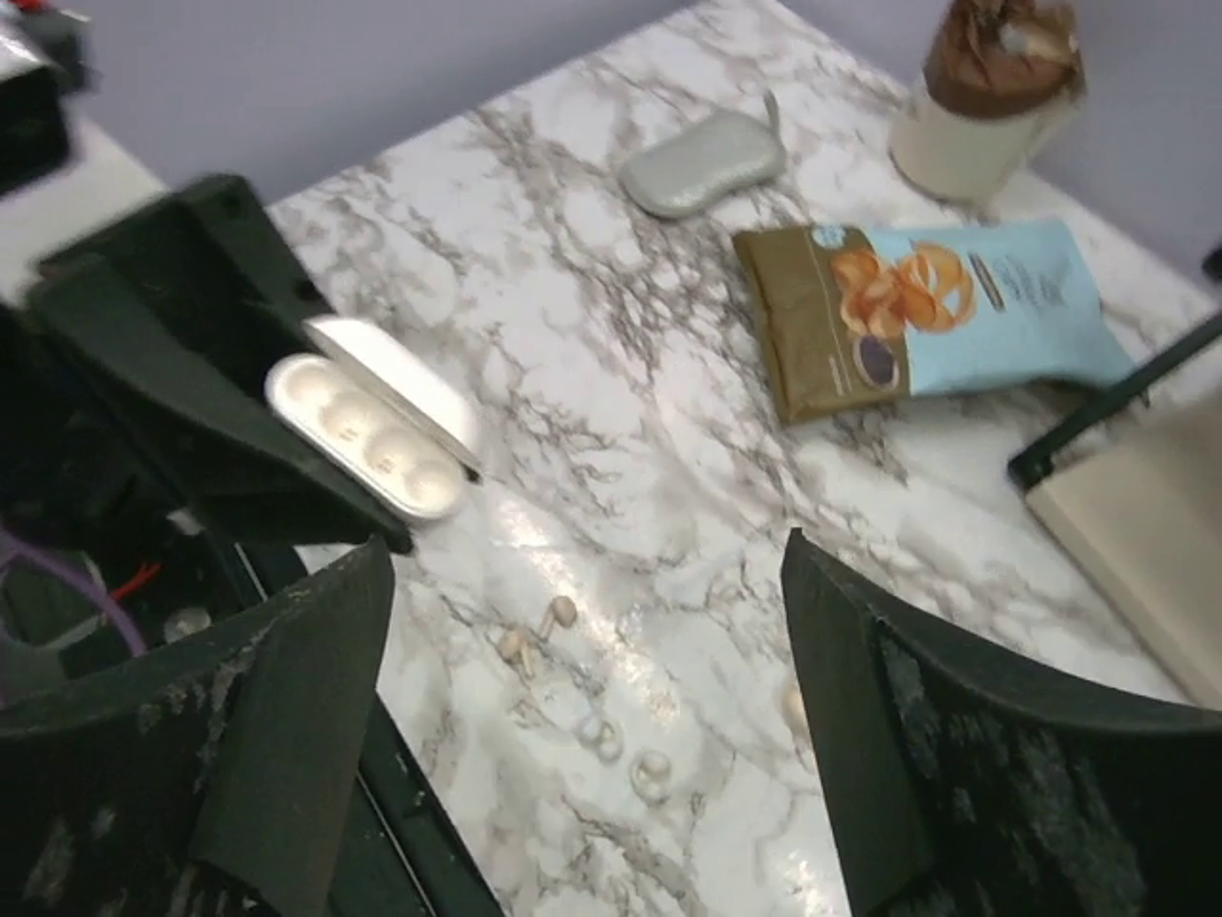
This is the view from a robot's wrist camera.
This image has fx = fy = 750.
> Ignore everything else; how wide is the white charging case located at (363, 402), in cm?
3.8cm
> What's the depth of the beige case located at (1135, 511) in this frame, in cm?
49.5cm
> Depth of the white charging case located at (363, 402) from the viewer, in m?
0.225m
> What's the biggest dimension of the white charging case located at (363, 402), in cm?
6.1cm
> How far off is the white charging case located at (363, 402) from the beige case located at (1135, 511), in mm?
504mm
